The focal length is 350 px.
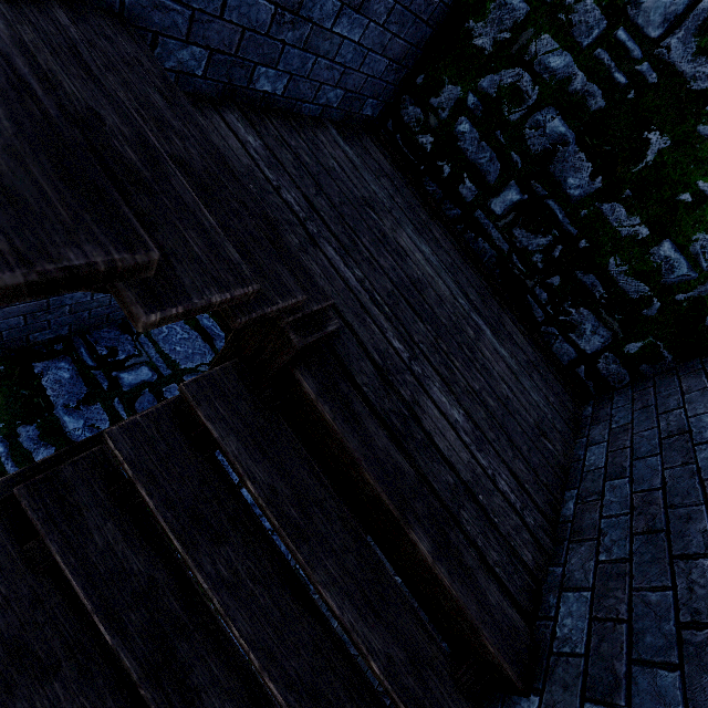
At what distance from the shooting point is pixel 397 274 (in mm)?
2920

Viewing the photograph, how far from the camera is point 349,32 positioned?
2885 mm

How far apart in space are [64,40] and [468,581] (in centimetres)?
263

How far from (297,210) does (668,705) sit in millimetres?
3094

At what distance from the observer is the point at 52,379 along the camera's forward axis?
3.73m

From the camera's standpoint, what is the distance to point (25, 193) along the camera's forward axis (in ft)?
1.80

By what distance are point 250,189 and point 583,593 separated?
2815mm

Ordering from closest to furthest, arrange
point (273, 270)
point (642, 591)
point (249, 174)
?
point (273, 270), point (642, 591), point (249, 174)

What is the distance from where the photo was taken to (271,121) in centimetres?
296

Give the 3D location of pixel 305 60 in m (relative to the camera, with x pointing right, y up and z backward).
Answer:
(-0.39, 2.37, -2.85)

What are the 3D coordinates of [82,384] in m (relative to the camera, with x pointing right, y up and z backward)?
(-2.97, -0.33, -3.87)

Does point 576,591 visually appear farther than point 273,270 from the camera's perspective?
Yes

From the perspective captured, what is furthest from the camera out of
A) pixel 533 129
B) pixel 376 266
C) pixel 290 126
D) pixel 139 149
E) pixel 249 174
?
pixel 533 129

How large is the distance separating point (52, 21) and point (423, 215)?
10.7 ft

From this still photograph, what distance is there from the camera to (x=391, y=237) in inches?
125

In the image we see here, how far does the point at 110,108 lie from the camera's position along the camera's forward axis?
1.03 meters

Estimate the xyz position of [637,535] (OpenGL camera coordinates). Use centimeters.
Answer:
(164, -105, -205)

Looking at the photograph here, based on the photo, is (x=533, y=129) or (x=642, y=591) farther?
(x=533, y=129)

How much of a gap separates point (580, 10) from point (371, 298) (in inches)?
117

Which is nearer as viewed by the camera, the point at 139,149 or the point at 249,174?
the point at 139,149

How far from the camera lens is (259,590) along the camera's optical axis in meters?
1.61

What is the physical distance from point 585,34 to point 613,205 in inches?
54.7

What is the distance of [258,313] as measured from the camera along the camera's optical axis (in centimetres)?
123
